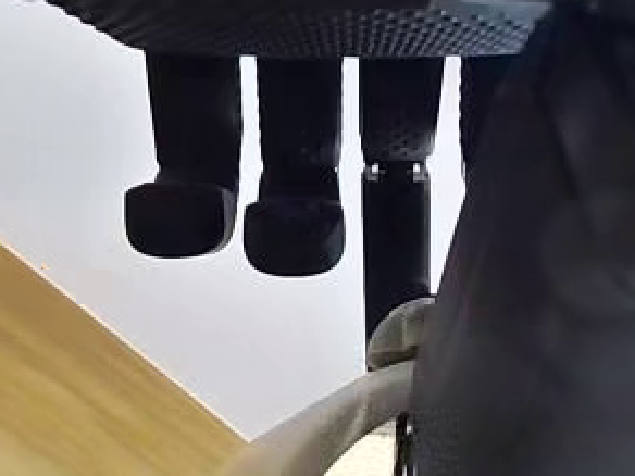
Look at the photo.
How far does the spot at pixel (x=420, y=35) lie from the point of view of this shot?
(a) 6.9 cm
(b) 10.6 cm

a

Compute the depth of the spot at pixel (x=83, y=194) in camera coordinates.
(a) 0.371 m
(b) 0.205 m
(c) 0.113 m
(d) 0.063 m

b

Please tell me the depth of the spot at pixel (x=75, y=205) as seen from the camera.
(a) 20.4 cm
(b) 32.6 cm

a

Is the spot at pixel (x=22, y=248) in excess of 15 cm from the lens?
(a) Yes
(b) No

a

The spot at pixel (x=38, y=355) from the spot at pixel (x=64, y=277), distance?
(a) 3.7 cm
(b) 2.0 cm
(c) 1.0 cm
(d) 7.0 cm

a

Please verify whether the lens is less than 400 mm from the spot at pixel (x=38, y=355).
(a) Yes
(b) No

a

